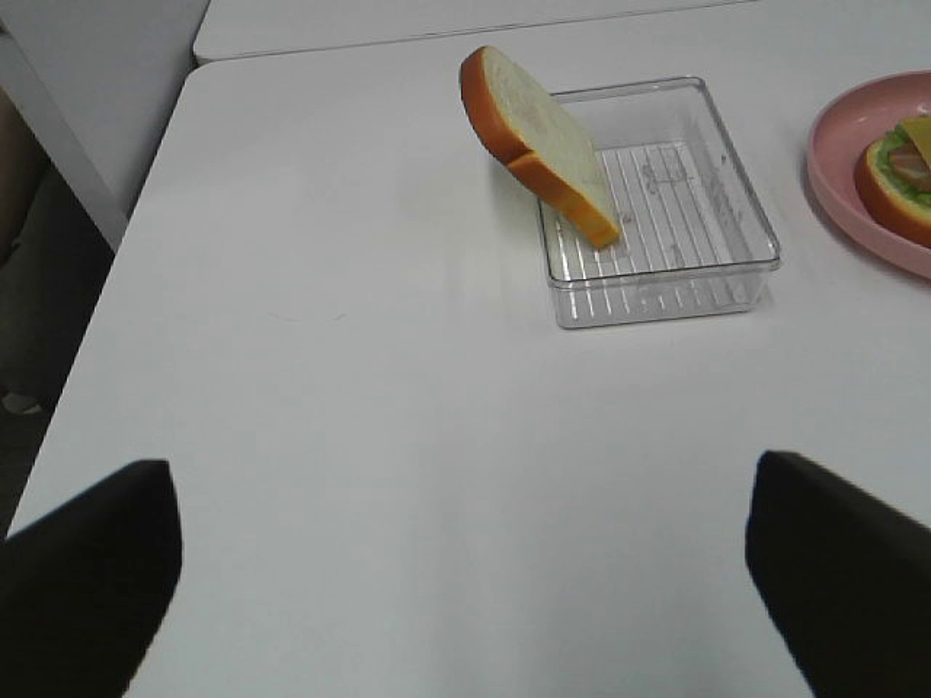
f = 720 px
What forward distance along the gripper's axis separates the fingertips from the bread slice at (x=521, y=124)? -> About 13.5 in.
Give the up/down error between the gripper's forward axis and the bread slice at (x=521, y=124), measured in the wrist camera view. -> 1.1 in up.
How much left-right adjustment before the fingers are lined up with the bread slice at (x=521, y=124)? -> 1.6 in to the right.
